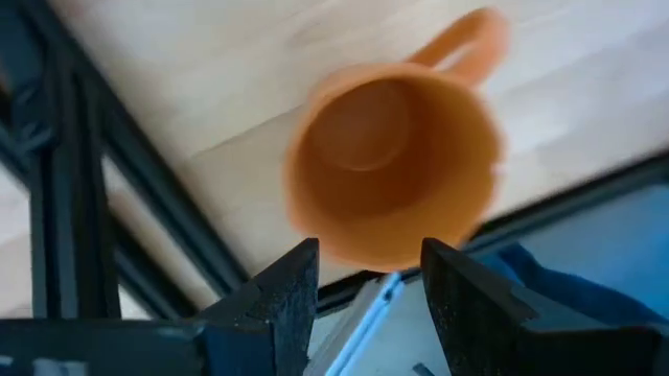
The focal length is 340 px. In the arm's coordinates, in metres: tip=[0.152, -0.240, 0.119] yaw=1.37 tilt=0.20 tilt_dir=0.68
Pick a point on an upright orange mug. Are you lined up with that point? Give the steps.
Upright orange mug: pixel (392, 162)
Where the gripper would land: (322, 130)
Offset right in the image: about 0.048 m
Offset up in the image: about -0.023 m
Image right, in the arm's axes = (cos(yaw), sin(yaw)) = (cos(1.37), sin(1.37)) = (0.199, 0.980)
Image up, in the arm's axes = (-sin(yaw), cos(yaw)) = (-0.980, 0.199)
Move = offset right * image right + offset up * image up = 0.048 * (0.199, 0.980) + (-0.023) * (-0.980, 0.199) = (0.032, 0.042) m
New position = tip + move = (0.152, -0.240) + (0.032, 0.042) = (0.184, -0.198) m
Length of the move = sqrt(0.032^2 + 0.042^2) = 0.053 m
Lined up (within 0.02 m)? 0.053 >= 0.02, so no
